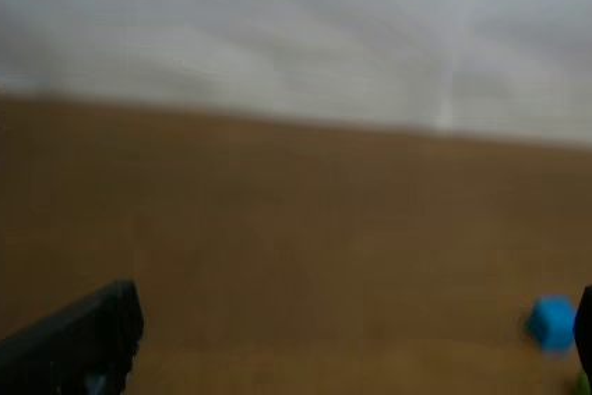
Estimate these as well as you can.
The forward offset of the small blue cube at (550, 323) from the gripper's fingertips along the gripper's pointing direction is 17.9 cm.
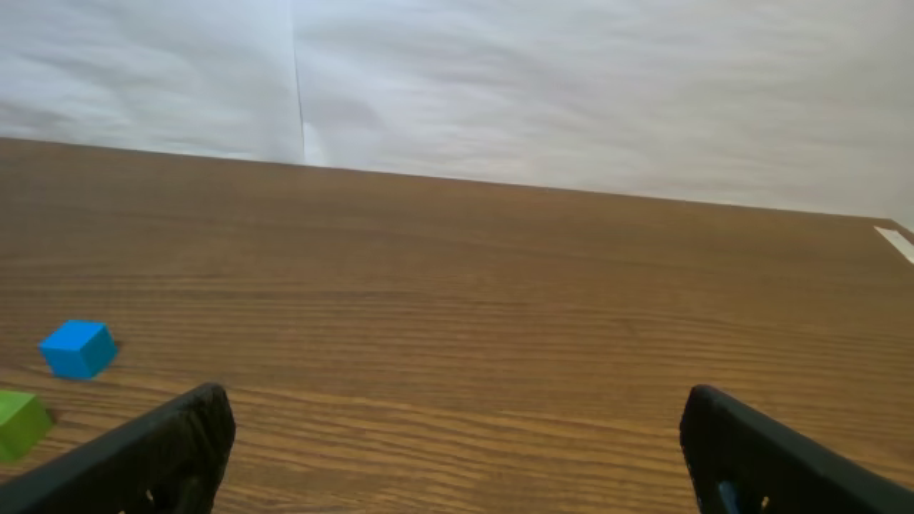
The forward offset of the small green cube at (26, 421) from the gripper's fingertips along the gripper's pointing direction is 10.7 cm.
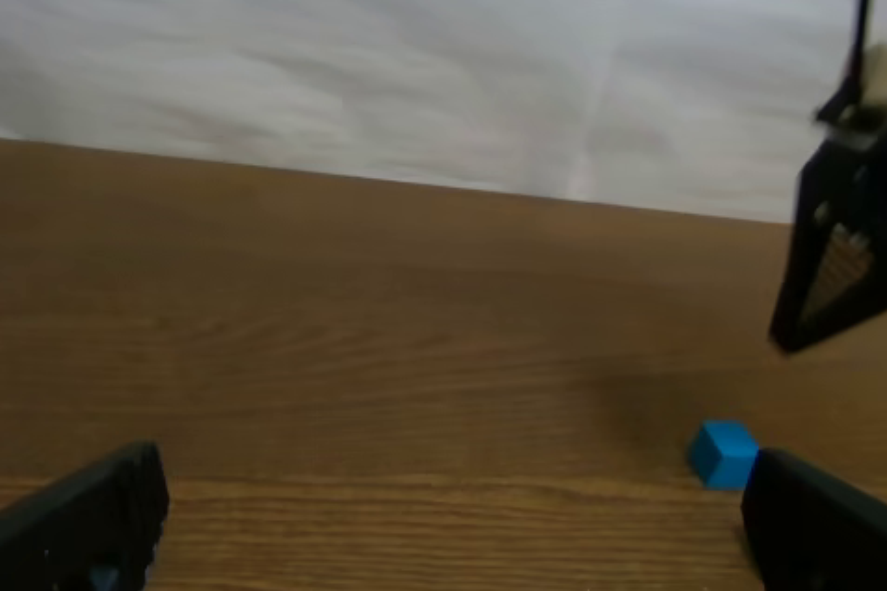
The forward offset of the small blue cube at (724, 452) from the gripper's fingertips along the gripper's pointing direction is 18.8 cm.
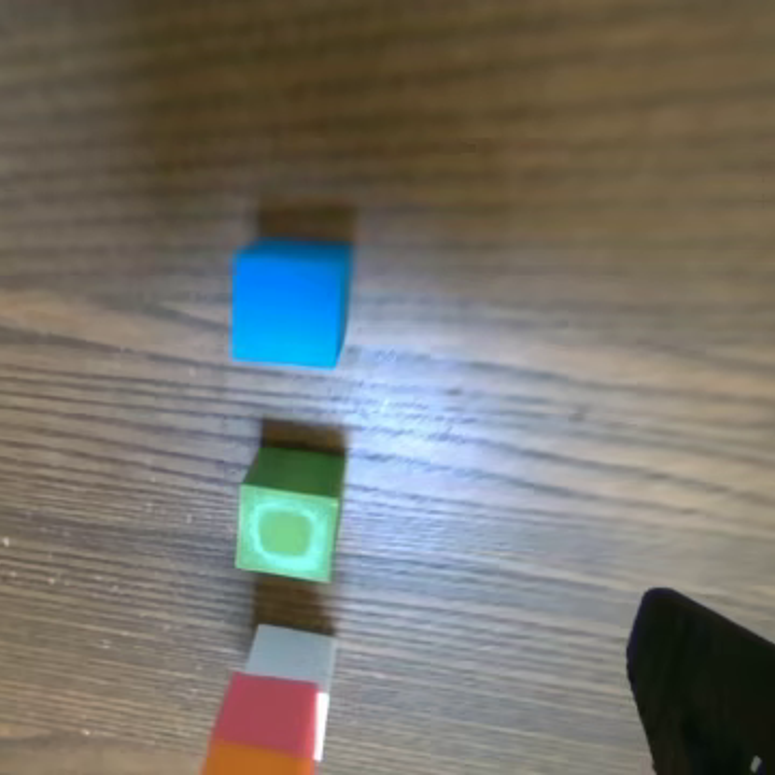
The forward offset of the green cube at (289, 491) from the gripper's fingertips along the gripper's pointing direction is 7.9 cm.
